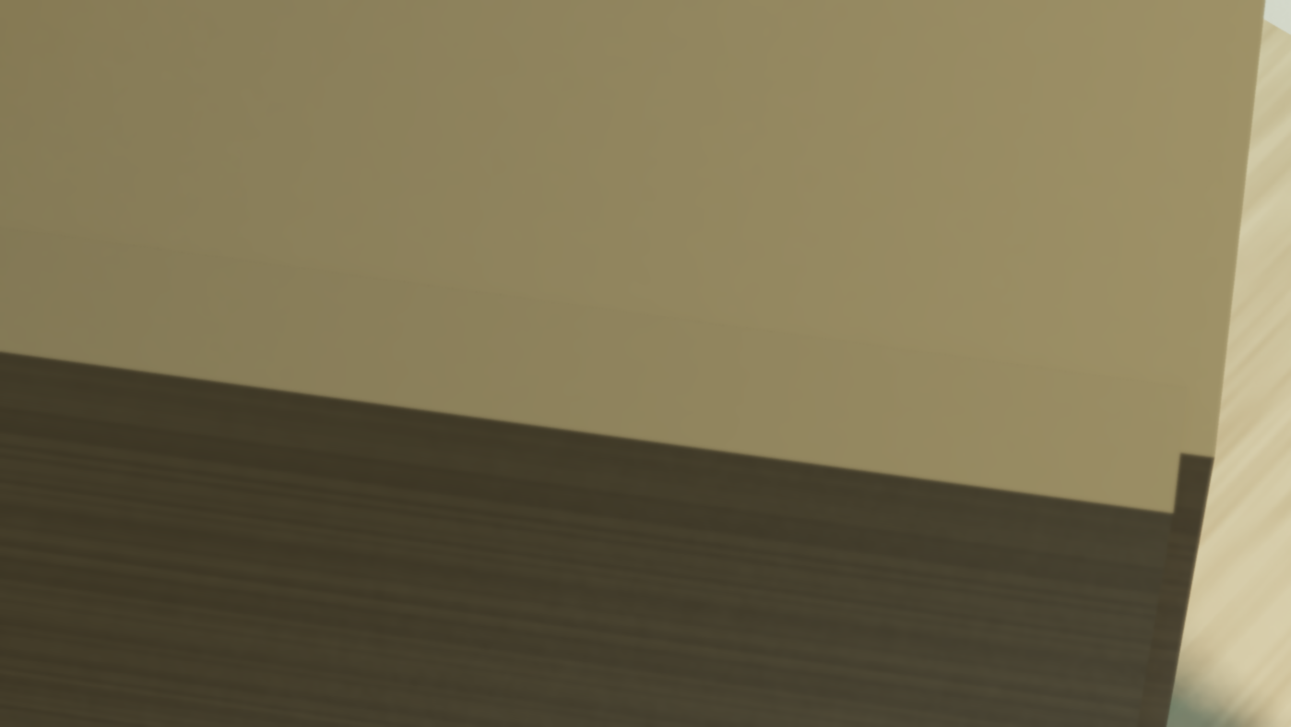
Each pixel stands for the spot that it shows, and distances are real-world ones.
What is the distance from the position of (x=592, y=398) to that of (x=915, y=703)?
5.5 cm

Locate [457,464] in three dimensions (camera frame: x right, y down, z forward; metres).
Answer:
(-0.019, 0.010, 0.434)

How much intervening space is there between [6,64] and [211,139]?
0.083ft

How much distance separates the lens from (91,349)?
1.418ft

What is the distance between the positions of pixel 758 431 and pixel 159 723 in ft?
0.315

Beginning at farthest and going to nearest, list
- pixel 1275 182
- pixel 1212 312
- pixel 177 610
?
pixel 1275 182, pixel 177 610, pixel 1212 312

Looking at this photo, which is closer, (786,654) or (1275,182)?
(786,654)

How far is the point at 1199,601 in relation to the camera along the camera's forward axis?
1075 mm

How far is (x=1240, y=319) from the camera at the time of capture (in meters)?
1.130

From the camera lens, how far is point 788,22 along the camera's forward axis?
46.0 centimetres

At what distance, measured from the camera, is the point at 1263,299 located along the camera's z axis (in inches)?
44.65

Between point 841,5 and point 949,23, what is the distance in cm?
1.2

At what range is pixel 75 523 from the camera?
0.455 m

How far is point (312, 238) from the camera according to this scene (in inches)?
17.39

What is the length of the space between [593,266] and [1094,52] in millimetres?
62

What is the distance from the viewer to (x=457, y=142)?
0.450 metres

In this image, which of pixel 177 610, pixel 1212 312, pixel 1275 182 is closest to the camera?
pixel 1212 312

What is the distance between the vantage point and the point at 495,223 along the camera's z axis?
1.453 feet

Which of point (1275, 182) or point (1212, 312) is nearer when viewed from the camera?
point (1212, 312)

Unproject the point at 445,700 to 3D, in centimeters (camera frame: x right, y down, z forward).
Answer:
(-2.2, 3.8, 47.0)

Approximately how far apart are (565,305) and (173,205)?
0.144 ft

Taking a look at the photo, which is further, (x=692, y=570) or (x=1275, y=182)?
(x=1275, y=182)

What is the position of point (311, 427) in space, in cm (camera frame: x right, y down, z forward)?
(-3.4, 0.7, 43.3)
